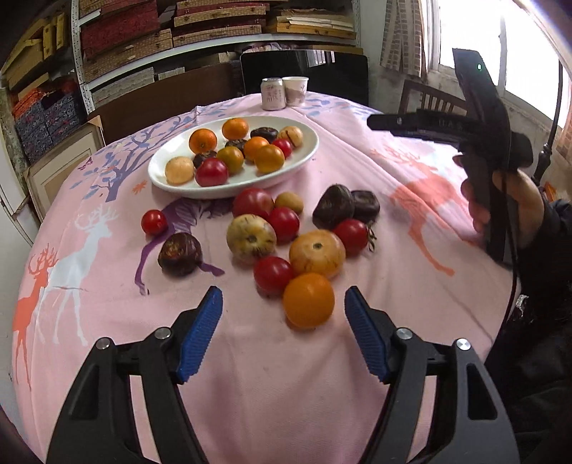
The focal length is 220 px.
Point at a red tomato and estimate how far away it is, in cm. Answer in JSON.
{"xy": [272, 271], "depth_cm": 15.4}
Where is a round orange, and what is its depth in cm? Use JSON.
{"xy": [308, 300], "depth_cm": 13.3}
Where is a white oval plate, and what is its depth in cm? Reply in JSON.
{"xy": [175, 147], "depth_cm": 32.6}
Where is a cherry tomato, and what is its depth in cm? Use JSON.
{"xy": [153, 221], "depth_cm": 20.6}
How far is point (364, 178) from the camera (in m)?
0.270
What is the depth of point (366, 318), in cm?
8.7
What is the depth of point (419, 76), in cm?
92.2
